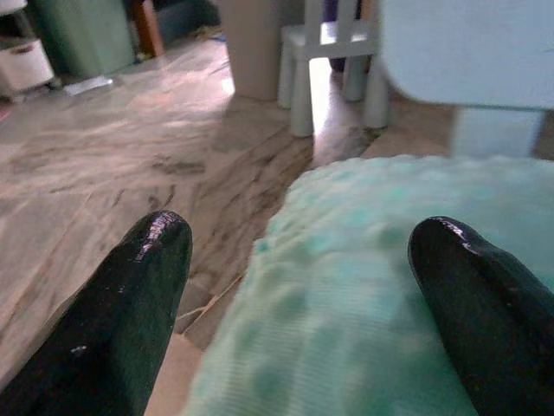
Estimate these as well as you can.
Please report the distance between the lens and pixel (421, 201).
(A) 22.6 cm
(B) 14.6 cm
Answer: B
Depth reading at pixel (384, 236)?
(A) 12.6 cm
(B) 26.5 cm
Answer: A
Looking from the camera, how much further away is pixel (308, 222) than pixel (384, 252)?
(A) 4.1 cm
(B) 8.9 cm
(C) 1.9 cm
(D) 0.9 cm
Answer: A
